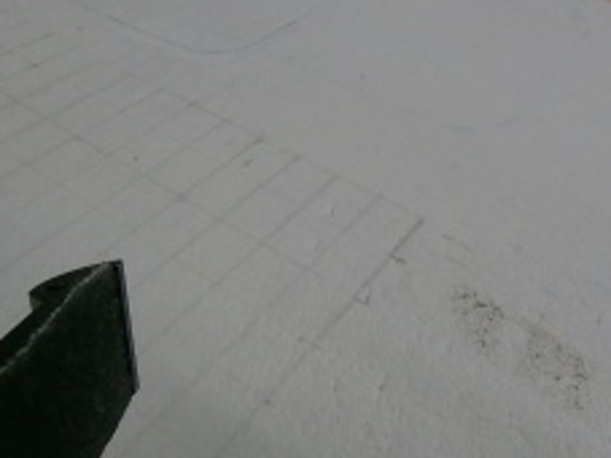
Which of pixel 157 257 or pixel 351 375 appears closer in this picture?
pixel 351 375

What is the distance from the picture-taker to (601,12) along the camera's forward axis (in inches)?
14.37

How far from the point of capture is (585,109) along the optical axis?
0.28 metres

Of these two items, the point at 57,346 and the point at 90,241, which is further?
the point at 90,241

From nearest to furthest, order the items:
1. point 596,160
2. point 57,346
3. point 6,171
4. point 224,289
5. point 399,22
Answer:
point 57,346 → point 224,289 → point 6,171 → point 596,160 → point 399,22

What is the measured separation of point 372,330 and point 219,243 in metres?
0.06

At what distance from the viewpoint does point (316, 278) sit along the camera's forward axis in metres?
0.20

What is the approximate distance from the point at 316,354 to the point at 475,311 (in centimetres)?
5.6

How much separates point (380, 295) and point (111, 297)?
0.380ft

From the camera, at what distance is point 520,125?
27.0cm

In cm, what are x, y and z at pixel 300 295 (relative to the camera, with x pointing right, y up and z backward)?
(-0.2, -2.2, -19.1)

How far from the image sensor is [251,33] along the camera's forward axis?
0.32 metres

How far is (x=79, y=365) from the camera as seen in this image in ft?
0.26

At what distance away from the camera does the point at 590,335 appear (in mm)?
185

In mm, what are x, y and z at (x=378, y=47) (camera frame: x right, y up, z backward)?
(39, 96, -314)

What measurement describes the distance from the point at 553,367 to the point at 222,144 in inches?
6.01

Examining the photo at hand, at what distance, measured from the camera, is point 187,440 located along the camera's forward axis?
6.05 inches

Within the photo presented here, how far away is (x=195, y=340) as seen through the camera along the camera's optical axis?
177 mm

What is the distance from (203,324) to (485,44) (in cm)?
23.3

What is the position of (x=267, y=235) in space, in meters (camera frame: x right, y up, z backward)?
(-0.013, -0.003, -0.210)

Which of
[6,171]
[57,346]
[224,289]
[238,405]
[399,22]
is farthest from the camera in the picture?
[399,22]

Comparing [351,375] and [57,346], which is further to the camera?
[351,375]

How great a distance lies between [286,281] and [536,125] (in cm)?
15.1
